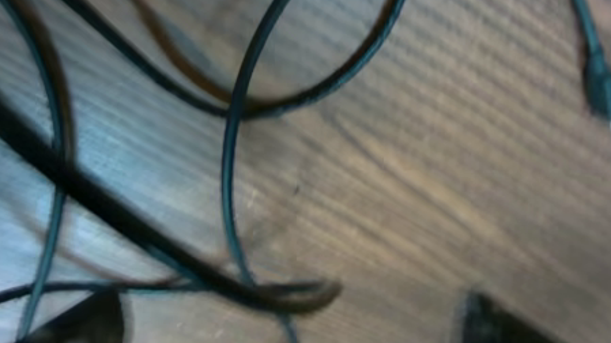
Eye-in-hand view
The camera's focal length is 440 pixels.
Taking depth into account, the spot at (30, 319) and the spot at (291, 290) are 12.4 cm apart.
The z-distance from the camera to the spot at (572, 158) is 22.3 cm.
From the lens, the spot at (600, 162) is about 22.9 cm away.
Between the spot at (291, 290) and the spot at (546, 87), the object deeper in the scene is the spot at (291, 290).
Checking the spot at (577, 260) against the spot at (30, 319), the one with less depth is the spot at (30, 319).
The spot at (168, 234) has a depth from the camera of 19.5 cm.
